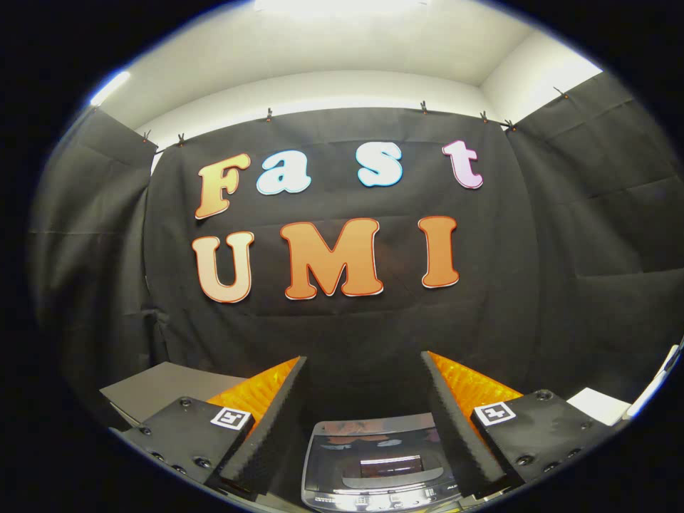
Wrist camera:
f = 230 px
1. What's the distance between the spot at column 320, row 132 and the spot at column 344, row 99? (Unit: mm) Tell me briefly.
Approximately 349 millimeters.
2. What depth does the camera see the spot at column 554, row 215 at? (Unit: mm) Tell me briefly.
716 millimeters from the camera.
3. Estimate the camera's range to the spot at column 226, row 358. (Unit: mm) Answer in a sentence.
It's 884 millimeters away.
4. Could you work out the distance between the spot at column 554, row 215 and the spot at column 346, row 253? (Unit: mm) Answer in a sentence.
The distance is about 978 millimeters.
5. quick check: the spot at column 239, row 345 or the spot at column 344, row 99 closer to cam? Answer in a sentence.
The spot at column 239, row 345 sits closer.
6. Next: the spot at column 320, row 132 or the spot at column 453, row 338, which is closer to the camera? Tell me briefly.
The spot at column 453, row 338.
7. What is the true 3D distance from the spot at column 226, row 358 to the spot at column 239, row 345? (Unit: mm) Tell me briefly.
About 124 millimeters apart.
